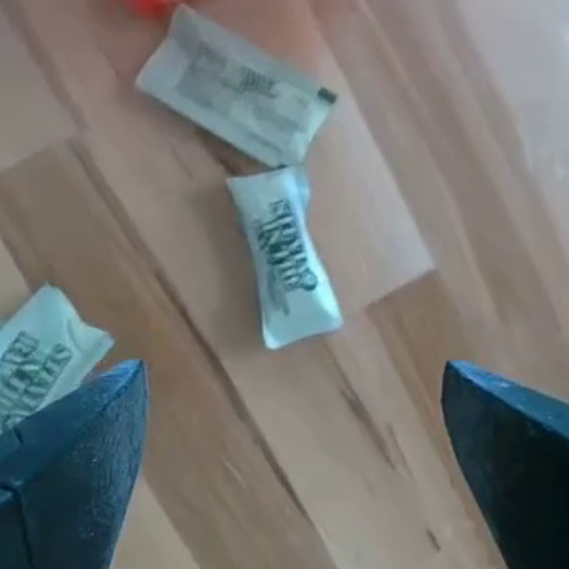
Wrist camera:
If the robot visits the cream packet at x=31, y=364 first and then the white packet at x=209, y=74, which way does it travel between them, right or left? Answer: right
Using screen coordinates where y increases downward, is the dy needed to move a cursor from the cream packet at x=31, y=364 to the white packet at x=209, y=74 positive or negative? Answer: negative
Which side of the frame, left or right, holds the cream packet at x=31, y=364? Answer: left
